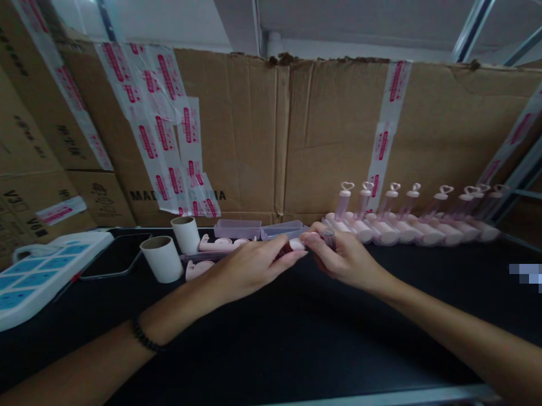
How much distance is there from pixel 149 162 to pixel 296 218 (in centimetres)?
40.6

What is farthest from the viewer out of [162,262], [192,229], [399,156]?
[399,156]

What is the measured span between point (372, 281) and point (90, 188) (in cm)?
62.2

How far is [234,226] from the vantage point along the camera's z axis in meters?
0.476

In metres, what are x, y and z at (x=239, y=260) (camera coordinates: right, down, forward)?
(-0.035, 0.088, 0.212)

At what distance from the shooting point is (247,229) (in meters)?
0.470

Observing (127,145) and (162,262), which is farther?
(127,145)

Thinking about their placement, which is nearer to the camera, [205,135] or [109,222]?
[205,135]

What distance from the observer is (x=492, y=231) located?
0.445m

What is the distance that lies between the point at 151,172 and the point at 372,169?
1.797 ft

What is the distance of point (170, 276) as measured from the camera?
1.055ft

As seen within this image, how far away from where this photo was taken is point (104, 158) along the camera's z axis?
0.420 metres

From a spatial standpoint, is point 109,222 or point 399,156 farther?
point 109,222

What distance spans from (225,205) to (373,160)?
0.414 metres

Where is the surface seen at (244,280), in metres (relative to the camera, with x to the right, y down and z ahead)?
(-0.028, 0.114, 0.202)

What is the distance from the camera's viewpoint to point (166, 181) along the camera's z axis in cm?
46.0

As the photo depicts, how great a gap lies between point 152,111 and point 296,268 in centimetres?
50.2

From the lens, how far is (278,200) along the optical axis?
19.73 inches

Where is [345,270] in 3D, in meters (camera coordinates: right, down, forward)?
(0.086, 0.104, 0.206)

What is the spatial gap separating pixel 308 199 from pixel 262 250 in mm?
329

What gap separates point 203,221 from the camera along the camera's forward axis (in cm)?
52.3

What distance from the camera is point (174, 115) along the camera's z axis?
382mm

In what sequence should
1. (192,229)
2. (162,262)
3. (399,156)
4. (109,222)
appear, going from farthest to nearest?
(109,222)
(399,156)
(192,229)
(162,262)
